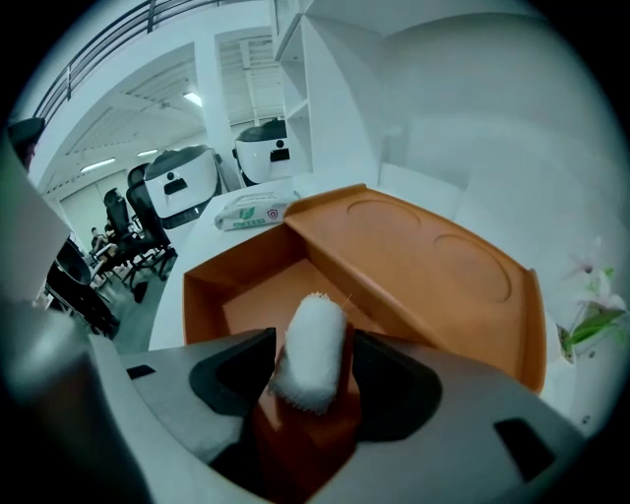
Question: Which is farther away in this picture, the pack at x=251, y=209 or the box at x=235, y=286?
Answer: the pack

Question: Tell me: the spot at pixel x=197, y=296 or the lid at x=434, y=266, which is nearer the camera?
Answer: the lid at x=434, y=266

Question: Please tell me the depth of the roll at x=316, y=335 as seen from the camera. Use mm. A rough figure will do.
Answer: 92mm

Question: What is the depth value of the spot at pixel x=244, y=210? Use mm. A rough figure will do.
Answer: 262mm

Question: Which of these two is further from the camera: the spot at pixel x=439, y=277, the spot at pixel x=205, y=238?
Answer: the spot at pixel x=205, y=238

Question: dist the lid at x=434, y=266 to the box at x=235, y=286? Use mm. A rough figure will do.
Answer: 197mm

